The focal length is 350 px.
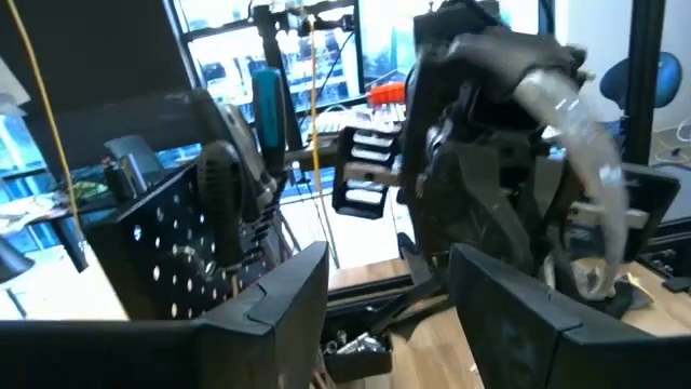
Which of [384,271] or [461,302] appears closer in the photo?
[461,302]

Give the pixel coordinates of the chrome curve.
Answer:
(584, 139)

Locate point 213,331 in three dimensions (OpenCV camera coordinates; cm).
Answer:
(-1.6, 1.5, 4.0)

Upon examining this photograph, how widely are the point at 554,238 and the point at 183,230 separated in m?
0.204

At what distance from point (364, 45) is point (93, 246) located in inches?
33.69

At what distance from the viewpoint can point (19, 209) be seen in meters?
1.898

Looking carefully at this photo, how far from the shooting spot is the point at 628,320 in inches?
22.50

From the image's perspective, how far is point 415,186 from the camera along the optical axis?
200 mm

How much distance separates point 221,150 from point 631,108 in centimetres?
71.7

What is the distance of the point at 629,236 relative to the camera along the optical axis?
197 millimetres

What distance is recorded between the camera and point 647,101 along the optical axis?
1.972 ft

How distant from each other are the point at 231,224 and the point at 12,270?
1.869 meters

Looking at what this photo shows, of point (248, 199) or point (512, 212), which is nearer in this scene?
point (512, 212)

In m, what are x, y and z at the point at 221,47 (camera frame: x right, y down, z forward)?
(-1.150, -1.369, 3.150)

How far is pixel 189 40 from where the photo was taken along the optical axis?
3043 mm

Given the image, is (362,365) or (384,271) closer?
(362,365)

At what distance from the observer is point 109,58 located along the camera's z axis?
290.5 centimetres

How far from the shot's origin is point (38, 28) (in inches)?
108.83
